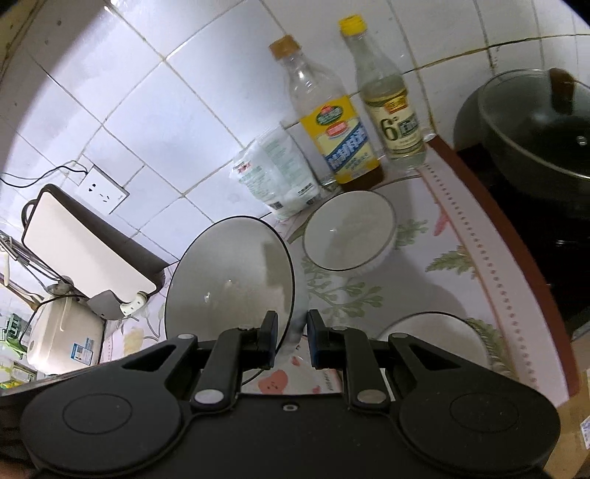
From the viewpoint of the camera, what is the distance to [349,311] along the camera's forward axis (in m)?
0.329

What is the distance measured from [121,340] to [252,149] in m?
0.570

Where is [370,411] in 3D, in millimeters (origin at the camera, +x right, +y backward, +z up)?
(18, -52, -35)

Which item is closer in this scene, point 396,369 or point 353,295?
point 396,369

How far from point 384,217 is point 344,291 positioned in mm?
107

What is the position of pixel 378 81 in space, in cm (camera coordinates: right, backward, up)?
(11.4, -28.8, 22.6)

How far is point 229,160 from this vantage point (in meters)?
0.425

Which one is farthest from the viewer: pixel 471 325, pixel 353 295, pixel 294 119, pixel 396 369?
pixel 294 119

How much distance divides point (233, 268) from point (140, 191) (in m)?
0.377

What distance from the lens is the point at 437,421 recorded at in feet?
0.145

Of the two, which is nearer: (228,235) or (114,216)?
(228,235)

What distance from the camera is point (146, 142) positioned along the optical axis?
1.224 feet

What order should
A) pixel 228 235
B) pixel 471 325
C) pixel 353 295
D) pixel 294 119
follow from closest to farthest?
1. pixel 228 235
2. pixel 471 325
3. pixel 353 295
4. pixel 294 119

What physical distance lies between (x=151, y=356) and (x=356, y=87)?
1.318ft

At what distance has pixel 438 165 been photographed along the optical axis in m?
0.363

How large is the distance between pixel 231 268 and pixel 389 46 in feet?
1.205

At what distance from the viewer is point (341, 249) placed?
1.178 feet

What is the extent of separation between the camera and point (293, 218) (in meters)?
0.469

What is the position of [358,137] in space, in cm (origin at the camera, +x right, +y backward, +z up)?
(9.5, -34.4, 16.3)

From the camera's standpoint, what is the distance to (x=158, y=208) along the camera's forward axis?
48.6cm

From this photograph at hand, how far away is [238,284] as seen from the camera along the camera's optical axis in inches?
7.30

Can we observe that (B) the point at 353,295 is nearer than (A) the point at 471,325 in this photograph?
No

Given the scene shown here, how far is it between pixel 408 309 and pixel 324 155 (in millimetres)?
233
